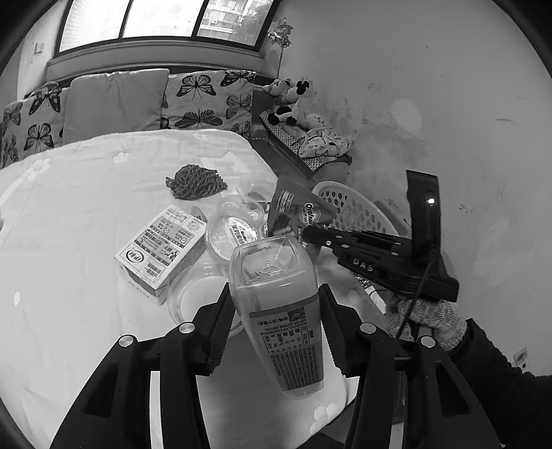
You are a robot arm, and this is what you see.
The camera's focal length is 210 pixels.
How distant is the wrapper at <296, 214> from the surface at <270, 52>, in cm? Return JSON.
{"value_cm": 175.8}
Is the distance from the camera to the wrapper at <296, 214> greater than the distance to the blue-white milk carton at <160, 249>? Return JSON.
{"value": true}
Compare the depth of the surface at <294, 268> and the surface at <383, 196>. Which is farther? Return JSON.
{"value": "surface at <383, 196>"}
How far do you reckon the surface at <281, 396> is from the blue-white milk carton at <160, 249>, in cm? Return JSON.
{"value_cm": 20.2}
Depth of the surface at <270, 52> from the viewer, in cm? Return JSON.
{"value_cm": 124.4}
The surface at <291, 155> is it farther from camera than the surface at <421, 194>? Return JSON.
{"value": true}
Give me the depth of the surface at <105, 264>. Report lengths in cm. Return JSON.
{"value_cm": 20.2}
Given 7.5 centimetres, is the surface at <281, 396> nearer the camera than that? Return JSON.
{"value": false}
